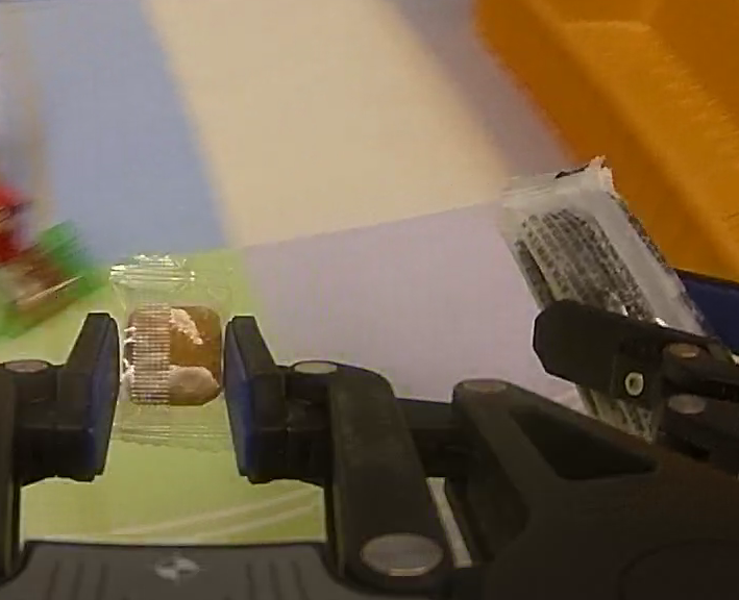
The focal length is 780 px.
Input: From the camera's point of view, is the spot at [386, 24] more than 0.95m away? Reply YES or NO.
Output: NO.
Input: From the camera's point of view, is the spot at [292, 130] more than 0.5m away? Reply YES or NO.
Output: NO.
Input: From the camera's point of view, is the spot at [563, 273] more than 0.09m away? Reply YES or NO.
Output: YES.
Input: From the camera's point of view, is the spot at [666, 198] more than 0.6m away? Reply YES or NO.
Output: NO.
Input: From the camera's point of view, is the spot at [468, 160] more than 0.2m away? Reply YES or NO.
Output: YES.
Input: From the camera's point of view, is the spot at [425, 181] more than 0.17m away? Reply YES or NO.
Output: YES.
